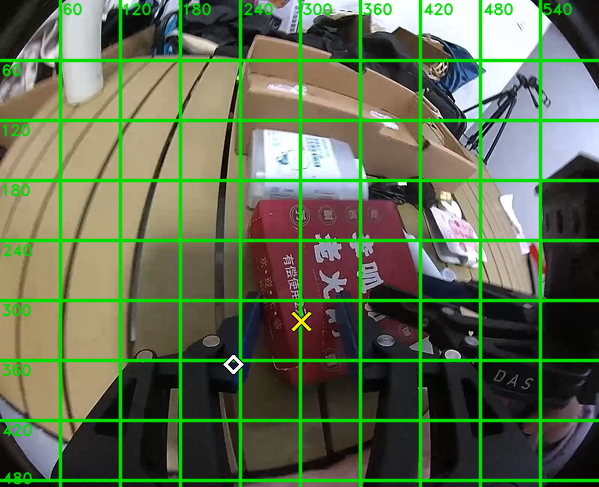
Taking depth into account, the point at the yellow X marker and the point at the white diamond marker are 1.9 inches apart.
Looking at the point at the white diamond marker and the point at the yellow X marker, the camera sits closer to the point at the white diamond marker.
